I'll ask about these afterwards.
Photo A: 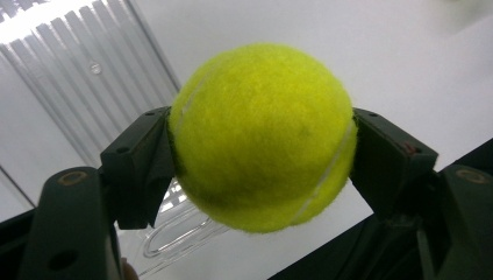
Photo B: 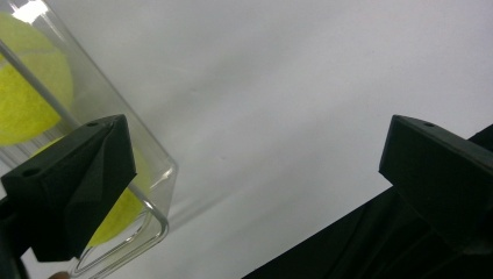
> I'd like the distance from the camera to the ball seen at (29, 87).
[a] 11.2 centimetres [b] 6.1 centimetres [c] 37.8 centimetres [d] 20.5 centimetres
a
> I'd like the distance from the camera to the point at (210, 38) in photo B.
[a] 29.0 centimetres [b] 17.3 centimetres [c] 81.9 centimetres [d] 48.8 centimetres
b
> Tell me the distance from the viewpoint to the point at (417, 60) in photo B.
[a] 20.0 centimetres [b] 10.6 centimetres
a
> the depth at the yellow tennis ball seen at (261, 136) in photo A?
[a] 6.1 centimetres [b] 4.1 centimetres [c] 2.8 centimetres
a
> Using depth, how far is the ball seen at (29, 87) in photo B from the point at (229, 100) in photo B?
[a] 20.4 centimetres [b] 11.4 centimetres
b
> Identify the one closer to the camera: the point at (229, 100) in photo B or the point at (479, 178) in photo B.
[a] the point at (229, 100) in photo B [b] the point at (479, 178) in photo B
b
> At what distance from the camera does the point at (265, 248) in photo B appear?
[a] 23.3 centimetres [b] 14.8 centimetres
a
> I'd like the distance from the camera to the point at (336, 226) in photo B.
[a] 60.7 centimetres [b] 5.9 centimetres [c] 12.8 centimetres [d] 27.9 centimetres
d
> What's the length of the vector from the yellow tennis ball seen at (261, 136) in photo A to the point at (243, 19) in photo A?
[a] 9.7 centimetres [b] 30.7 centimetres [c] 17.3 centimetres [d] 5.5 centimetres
c
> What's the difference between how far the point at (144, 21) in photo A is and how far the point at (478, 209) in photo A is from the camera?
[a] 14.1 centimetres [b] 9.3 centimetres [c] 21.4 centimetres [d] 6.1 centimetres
a
